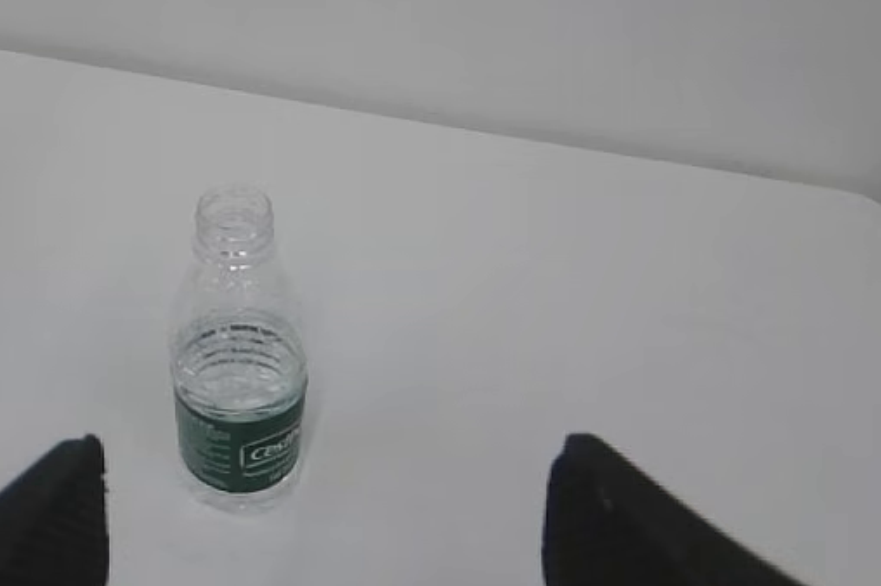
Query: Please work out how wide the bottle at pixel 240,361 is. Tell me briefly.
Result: roughly 5.5cm
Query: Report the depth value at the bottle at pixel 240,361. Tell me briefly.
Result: Somewhere near 35.2cm.
